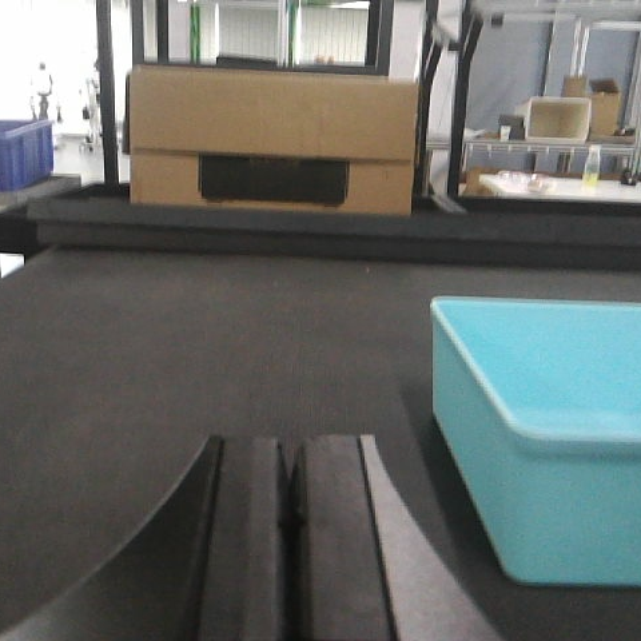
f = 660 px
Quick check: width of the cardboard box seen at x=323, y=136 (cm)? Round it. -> Around 22 centimetres across.
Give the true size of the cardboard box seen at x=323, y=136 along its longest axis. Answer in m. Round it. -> Best guess, 0.47 metres.
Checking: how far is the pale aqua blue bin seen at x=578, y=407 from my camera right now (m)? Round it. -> That's 0.57 metres.
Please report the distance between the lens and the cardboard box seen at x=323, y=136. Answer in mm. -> Maybe 1080 millimetres.
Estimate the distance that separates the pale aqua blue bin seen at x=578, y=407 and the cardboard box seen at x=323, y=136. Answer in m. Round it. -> Roughly 0.65 metres in a straight line.
